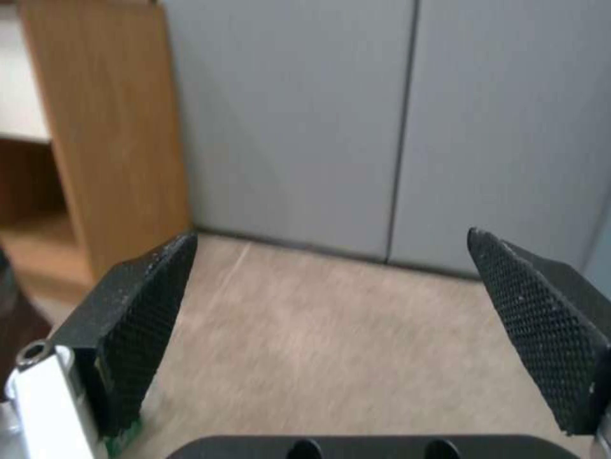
> Would the spot at pixel (563, 175) be farther from the viewpoint than the spot at pixel (497, 397)? (yes/no)
yes
> Pick the farther one: the spot at pixel (344, 234) or the spot at pixel (587, 32).
the spot at pixel (344, 234)
> depth of the spot at pixel (366, 44)
Measure in inches. Roughly is fine. Write numbers in words.
twenty-four inches
> How far back from the lens is the spot at pixel (464, 83)? Measure in inches. Roughly is fine. Write numbers in words.
twenty-three inches
> I'd like the distance from the camera to the spot at pixel (503, 224). Measure in inches. Roughly is fine. Write numbers in words.
twenty-six inches
> Can you estimate how far the spot at pixel (497, 397) is from the spot at pixel (587, 32)? Measure in inches. Roughly is fine. Write numbers in words.
nineteen inches
